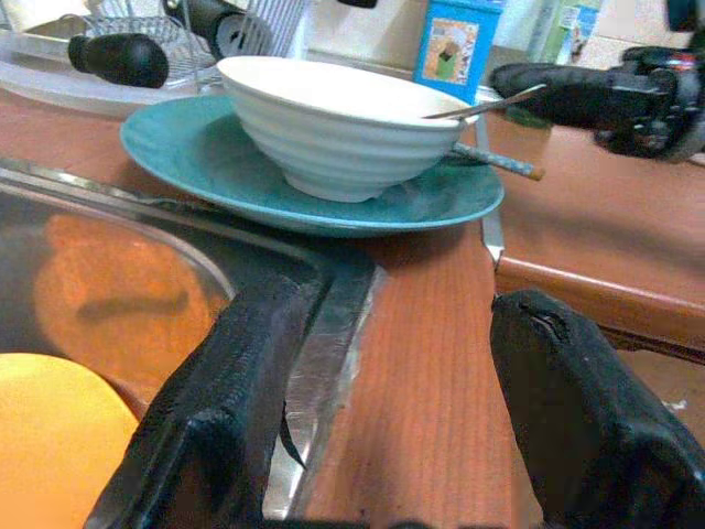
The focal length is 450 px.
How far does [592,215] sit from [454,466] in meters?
0.29

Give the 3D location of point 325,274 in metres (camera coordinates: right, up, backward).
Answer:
(-0.015, -0.004, -0.219)

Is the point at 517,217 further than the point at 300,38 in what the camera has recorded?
No

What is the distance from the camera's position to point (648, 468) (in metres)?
0.06

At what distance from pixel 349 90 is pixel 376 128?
141 mm

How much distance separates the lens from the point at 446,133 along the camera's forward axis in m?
0.23

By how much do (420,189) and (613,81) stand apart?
0.13 metres

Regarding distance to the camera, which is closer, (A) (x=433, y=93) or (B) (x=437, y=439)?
(B) (x=437, y=439)

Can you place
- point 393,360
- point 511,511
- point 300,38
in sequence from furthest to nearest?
point 300,38 > point 393,360 > point 511,511

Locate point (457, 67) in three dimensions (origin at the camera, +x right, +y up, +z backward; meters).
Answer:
(0.143, 0.280, -0.621)

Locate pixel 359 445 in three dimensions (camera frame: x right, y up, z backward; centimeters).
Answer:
(0.1, -6.1, -15.0)

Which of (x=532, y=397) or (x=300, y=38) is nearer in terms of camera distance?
(x=532, y=397)

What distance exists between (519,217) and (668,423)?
0.29 meters

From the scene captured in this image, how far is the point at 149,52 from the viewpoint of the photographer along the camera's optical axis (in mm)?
360

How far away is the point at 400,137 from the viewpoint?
0.722ft

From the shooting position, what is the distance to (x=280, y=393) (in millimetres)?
81

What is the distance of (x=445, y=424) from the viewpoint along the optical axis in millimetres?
163

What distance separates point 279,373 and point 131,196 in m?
0.22

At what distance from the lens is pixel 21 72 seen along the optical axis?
366 millimetres

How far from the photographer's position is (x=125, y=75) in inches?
14.12

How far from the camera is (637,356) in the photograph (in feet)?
1.01

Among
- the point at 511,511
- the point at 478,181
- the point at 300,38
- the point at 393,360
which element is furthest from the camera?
the point at 300,38

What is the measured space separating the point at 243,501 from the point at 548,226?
31.9 centimetres
